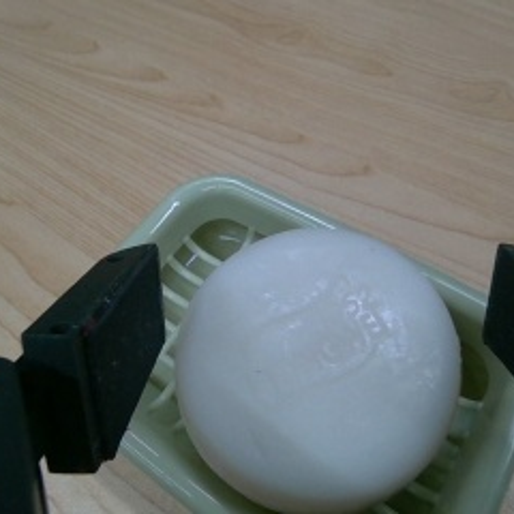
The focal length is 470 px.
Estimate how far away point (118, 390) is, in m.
0.073
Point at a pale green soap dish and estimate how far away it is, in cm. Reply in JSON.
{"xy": [219, 213], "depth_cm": 15.8}
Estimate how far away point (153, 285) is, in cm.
8.8
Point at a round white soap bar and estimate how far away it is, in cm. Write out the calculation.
Pixel: (320, 348)
Endpoints: (176, 371), (459, 371)
Span in pixels = 459 - 176 = 283 px
True span: about 6.2 cm
Distance = focal length * true span / span in pixels = 470 * 6.2 / 283 = 10.3 cm
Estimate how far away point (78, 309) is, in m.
0.070
